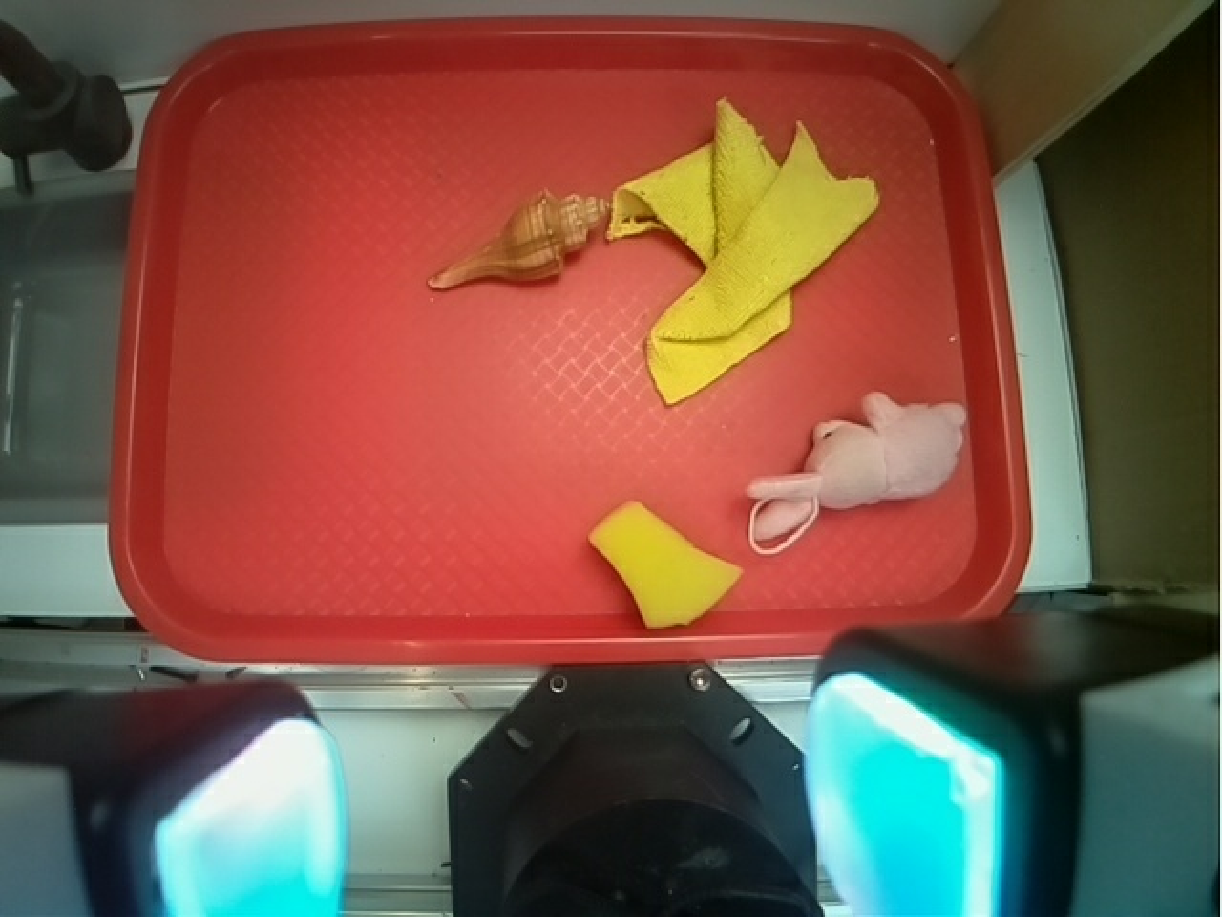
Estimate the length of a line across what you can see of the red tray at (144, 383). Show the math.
Physical size ≈ 39.8 cm
Edge pixels: (121, 341), (1011, 341)
Apparent size = 1011 - 121 = 890 px
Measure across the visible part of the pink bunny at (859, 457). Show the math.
Physical size ≈ 10.6 cm
Edge pixels: (746, 496), (967, 421)
Apparent size = √((967 - 746)² + (496 - 421)²) = 233 px
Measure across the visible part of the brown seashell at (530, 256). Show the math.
Physical size ≈ 2.9 cm
Edge pixels: (504, 223), (547, 278)
Apparent size = √((547 - 504)² + (278 - 223)²) = 70 px
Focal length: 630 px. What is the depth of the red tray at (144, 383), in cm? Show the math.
Depth = focal length · physical size / apparent size = 630 · 39.8 / 890 = 28.2 cm
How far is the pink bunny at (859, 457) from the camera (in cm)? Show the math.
Depth = focal length · physical size / apparent size = 630 · 10.6 / 233 = 28.7 cm
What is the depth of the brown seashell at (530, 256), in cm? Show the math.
Depth = focal length · physical size / apparent size = 630 · 2.9 / 70 = 26.1 cm
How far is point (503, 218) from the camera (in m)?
0.28
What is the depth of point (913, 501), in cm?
28.6
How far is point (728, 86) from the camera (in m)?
0.30
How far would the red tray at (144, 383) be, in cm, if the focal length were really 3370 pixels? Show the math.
Depth = focal length · physical size / apparent size = 3370 · 39.8 / 890 = 150.7 cm
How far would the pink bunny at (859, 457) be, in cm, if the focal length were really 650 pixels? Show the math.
Depth = focal length · physical size / apparent size = 650 · 10.6 / 233 = 29.6 cm
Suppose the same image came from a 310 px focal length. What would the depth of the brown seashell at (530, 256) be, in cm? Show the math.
Depth = focal length · physical size / apparent size = 310 · 2.9 / 70 = 12.8 cm
